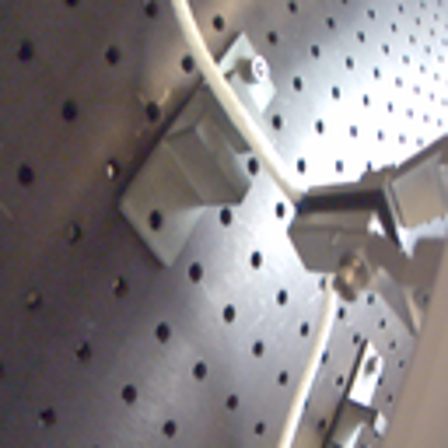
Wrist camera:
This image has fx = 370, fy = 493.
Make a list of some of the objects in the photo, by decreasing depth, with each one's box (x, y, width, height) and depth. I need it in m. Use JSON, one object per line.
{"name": "gray metal bracket", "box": [326, 343, 62, 105], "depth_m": 0.228}
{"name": "metal bolt", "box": [248, 56, 22, 28], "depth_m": 0.170}
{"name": "gray metal bracket", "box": [119, 35, 157, 231], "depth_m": 0.139}
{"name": "metal bolt", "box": [24, 290, 18, 22], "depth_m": 0.127}

